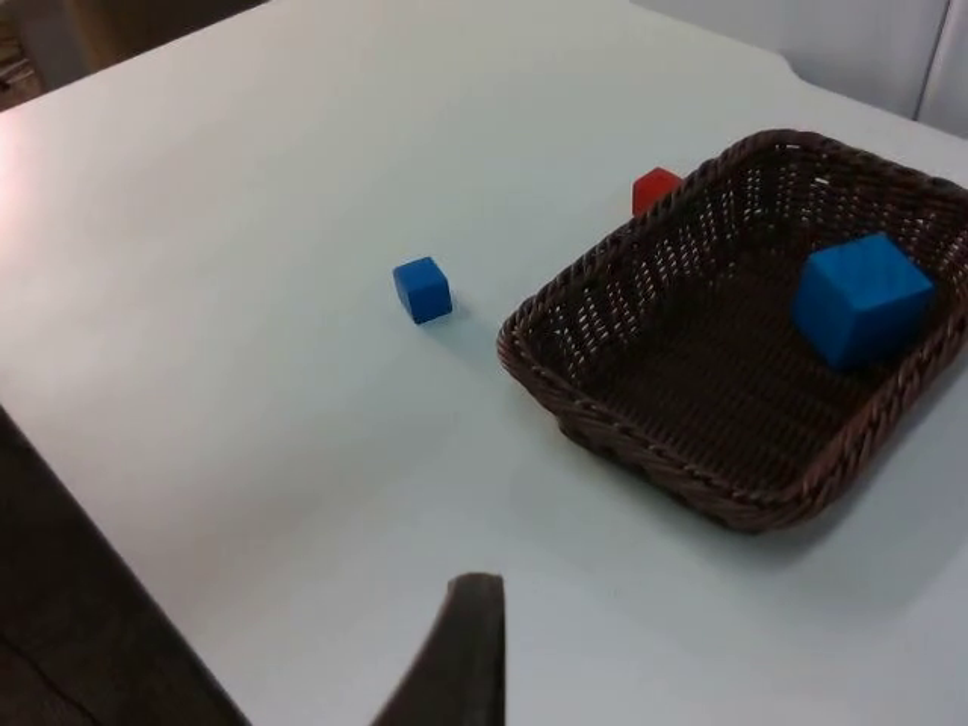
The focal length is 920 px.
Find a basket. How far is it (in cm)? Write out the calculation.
Location: (663, 351)
Endpoints: (645, 215), (898, 420)
Span in pixels = √((898 − 645)² + (420 − 215)²) = 326 px
Real span ≈ 18.7 cm
Distance = focal length × real span ÷ span in pixels = 920 × 18.7 ÷ 326 = 52.8 cm
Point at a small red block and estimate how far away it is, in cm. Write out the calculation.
Location: (643, 188)
Endpoints: (633, 202), (671, 172)
Span in pixels = √((671 − 633)² + (202 − 172)²) = 48 px
Real span ≈ 3.3 cm
Distance = focal length × real span ÷ span in pixels = 920 × 3.3 ÷ 48 = 63.2 cm
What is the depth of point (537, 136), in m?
0.761
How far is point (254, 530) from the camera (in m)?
0.496
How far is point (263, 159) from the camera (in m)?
0.762
